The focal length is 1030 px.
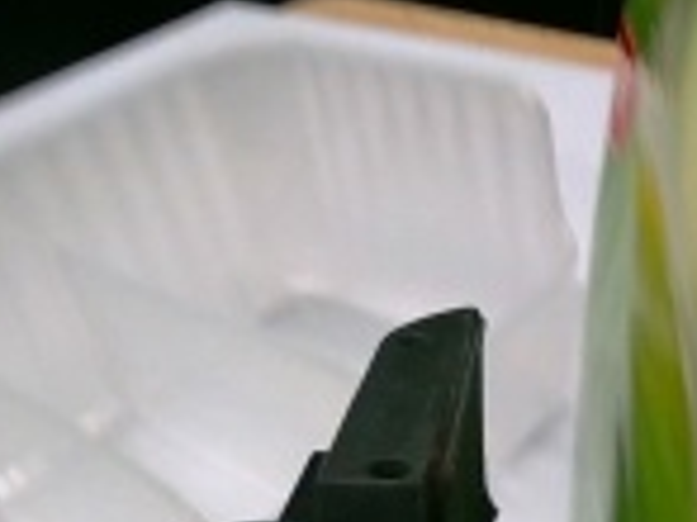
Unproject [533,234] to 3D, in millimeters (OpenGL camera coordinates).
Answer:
(54, 8, -297)

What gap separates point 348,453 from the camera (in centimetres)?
7.9

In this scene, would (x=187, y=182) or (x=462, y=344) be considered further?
(x=187, y=182)

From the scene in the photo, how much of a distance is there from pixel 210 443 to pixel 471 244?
0.098m

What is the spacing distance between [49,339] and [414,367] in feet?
0.812

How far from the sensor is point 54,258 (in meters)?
0.321

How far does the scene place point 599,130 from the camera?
45.2 centimetres

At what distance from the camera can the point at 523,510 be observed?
0.271 m

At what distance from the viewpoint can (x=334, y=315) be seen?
36.5cm

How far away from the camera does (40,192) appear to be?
31.7 centimetres

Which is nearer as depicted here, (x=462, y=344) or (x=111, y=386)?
(x=462, y=344)

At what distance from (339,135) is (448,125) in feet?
0.160

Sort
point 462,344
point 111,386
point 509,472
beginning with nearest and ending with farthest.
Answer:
point 462,344
point 509,472
point 111,386

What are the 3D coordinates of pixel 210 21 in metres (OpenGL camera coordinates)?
(-0.076, 0.140, -0.651)

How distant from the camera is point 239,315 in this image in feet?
1.210

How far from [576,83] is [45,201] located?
0.273 metres

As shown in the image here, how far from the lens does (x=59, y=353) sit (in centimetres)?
32.6

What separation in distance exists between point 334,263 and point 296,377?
0.365 feet

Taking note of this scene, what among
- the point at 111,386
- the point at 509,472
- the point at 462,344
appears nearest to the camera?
the point at 462,344

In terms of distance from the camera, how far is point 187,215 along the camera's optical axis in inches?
13.80

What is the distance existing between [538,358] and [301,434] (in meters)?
0.067

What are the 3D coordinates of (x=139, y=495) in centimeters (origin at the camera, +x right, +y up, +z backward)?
(-4.5, -5.2, -23.6)
